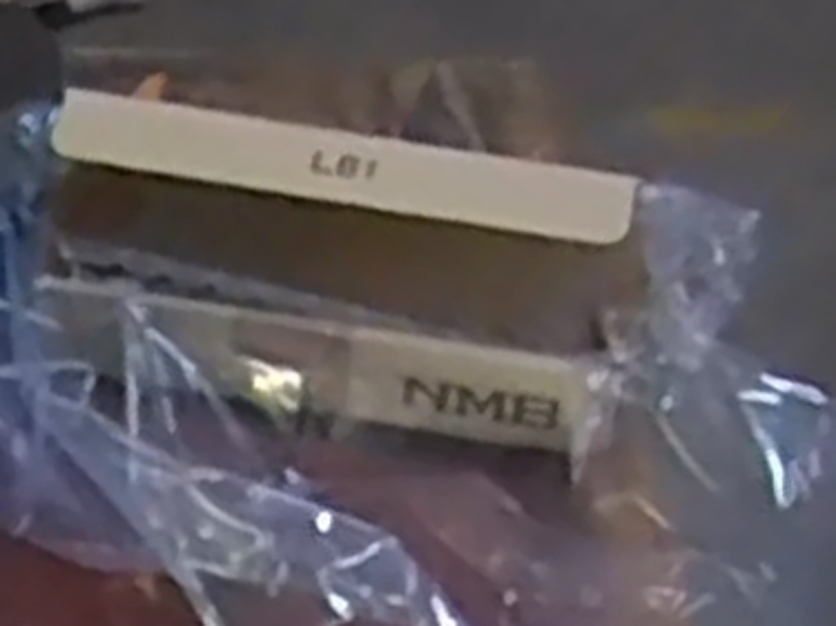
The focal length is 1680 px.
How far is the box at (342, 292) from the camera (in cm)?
67.3
